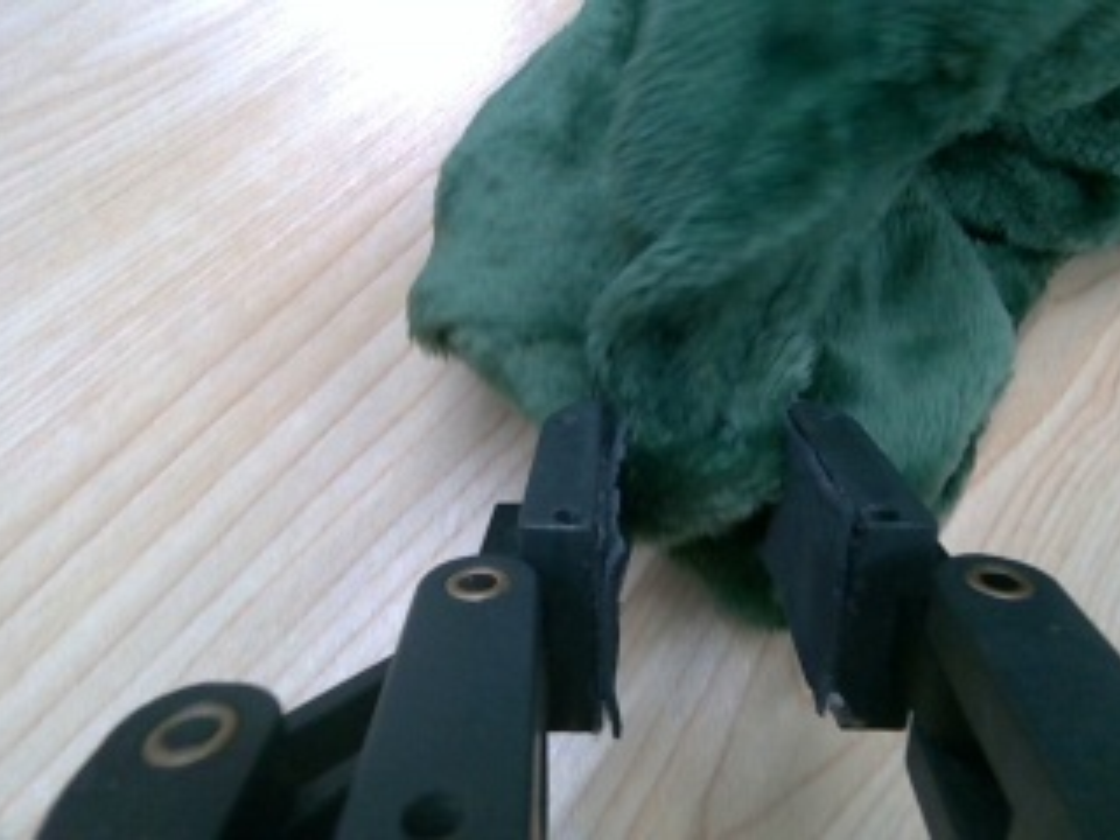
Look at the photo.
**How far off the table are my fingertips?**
The drop is 3.2 cm.

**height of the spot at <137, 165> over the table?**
Its height is 0.0 cm.

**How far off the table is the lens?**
It's 13.9 cm up.

